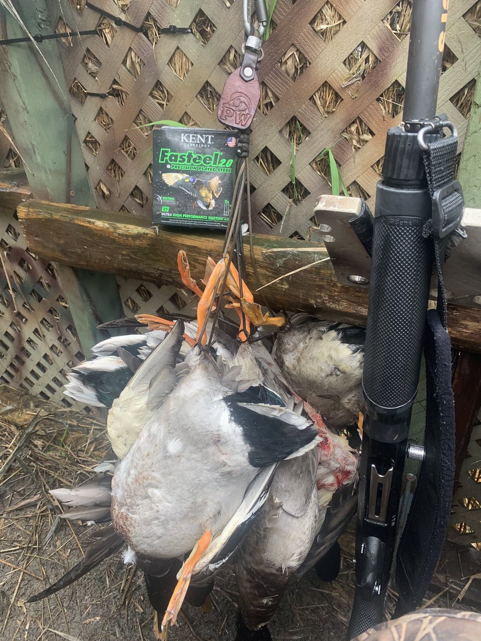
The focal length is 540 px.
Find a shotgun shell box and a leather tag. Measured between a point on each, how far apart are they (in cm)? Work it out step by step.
Shotgun shell box: pixel (193, 177), depth ≈ 62.5 cm
Leather tag: pixel (238, 100), depth ≈ 53.6 cm
Offset in the image plane ≈ 7.4 cm
Depth offset = 62.5 - 53.6 = 8.9 cm
Straight-line distance = sqrt(offset in the image plane^2 + depth offset^2) = sqrt(7.4^2 + 8.9^2) = 11.6 cm
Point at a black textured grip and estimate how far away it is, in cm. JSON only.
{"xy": [397, 306], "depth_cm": 40.0}
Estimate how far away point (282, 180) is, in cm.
65.0
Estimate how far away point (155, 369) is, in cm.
53.2
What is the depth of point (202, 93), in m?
0.659
